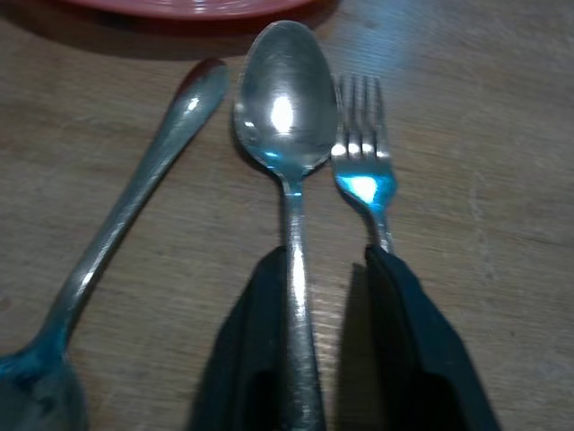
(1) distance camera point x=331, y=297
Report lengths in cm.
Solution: I'd estimate 11.0 centimeters.
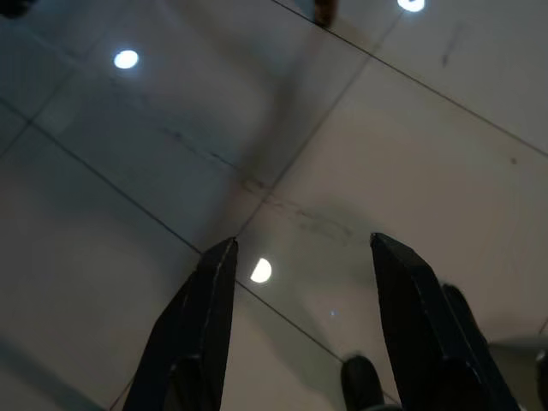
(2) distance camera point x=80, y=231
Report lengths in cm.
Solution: I'd estimate 83.0 centimeters.
